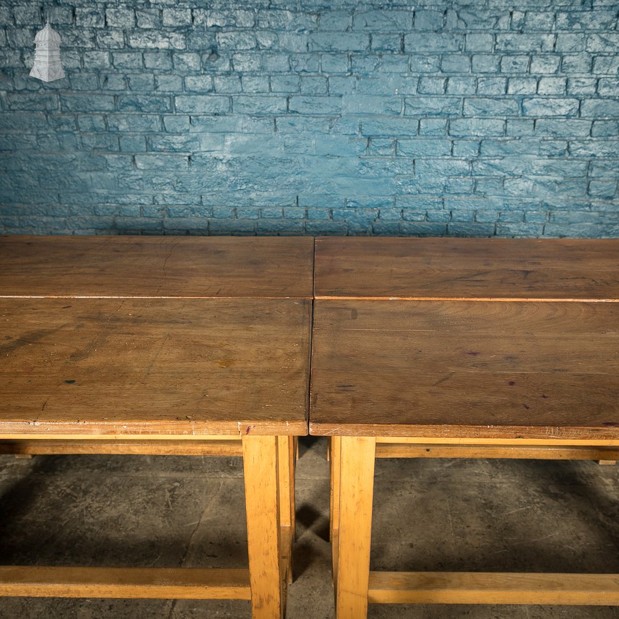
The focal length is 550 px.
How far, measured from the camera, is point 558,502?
202 centimetres

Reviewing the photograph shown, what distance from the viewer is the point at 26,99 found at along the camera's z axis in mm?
2775

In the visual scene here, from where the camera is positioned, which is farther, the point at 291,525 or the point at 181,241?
the point at 181,241

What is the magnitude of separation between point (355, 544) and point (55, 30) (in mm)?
2694

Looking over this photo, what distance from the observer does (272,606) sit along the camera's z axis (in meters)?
1.34

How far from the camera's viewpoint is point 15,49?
106 inches

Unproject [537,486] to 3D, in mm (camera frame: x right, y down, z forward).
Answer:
(869, 676, 2104)

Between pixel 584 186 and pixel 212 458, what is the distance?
2295mm

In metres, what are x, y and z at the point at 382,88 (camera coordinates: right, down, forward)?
(0.36, -1.09, 2.72)

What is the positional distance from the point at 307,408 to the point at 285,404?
0.14ft

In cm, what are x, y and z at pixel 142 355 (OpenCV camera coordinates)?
(-38, 10, 125)

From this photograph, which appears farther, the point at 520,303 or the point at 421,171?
the point at 421,171

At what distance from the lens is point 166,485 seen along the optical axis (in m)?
2.11

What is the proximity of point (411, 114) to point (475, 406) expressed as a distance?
81.9 inches

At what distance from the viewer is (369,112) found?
9.05ft

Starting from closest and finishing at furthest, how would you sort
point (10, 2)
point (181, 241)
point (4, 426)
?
1. point (4, 426)
2. point (181, 241)
3. point (10, 2)

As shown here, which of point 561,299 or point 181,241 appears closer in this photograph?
point 561,299

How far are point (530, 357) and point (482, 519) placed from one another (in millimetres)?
939

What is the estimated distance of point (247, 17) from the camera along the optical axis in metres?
2.63

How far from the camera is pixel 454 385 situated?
113 cm

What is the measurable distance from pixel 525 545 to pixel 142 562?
4.08 feet

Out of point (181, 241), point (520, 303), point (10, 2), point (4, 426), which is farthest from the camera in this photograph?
point (10, 2)

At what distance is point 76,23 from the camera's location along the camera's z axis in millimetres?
2654
